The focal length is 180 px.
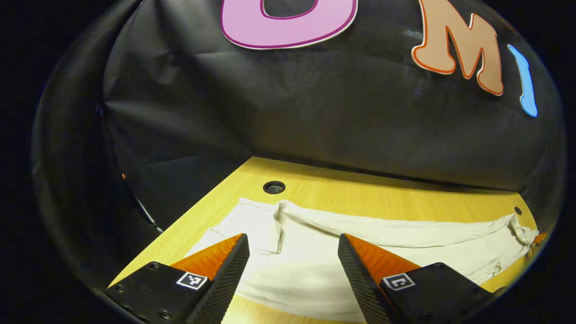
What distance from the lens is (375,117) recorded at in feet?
0.46

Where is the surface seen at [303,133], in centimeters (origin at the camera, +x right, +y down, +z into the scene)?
(1.5, -3.1, 17.6)

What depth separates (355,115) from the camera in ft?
0.47

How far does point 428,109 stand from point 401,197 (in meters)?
0.11

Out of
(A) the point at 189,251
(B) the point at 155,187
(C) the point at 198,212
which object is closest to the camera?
(A) the point at 189,251

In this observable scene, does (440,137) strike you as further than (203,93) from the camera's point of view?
No

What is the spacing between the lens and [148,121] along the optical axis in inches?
7.00

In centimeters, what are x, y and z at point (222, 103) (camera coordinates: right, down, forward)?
(-7.2, -7.1, 17.9)

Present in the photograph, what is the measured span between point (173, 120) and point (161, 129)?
0.02 metres

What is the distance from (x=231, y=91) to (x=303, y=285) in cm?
19.6

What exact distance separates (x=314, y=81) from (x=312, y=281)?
16.9 centimetres

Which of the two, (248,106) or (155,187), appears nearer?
(248,106)

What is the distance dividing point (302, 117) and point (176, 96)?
154 millimetres

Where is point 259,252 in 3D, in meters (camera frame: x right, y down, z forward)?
(-0.022, 0.076, 0.117)

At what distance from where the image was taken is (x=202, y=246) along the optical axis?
0.12m

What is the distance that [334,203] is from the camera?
0.17m

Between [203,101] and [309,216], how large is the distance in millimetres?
177

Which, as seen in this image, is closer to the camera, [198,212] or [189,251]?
[189,251]

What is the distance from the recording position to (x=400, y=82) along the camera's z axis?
10.9 cm

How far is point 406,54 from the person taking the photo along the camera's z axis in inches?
3.56

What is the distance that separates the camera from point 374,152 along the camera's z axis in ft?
0.54

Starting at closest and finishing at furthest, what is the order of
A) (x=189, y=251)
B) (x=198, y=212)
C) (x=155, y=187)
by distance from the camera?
(x=189, y=251)
(x=198, y=212)
(x=155, y=187)

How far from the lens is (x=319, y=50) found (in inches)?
4.41
